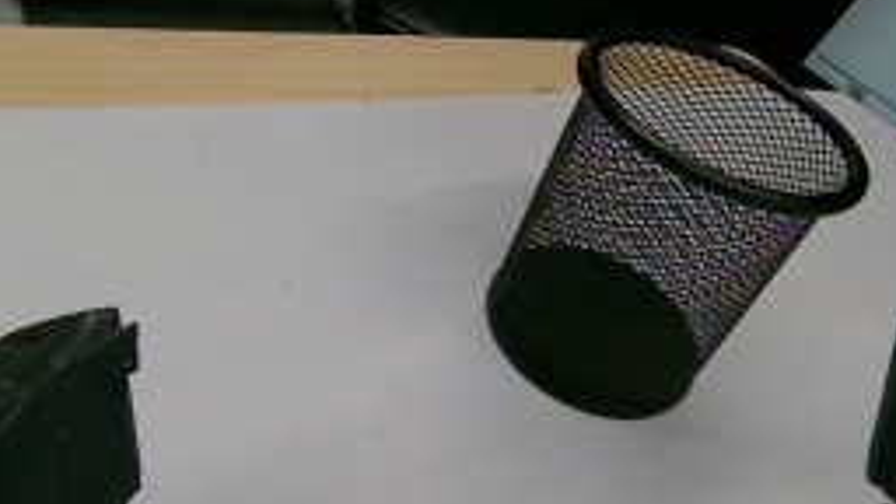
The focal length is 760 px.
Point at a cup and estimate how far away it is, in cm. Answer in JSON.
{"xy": [666, 246], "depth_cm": 21.1}
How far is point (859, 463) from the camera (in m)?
0.282
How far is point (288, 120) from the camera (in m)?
0.329
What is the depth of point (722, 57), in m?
0.249
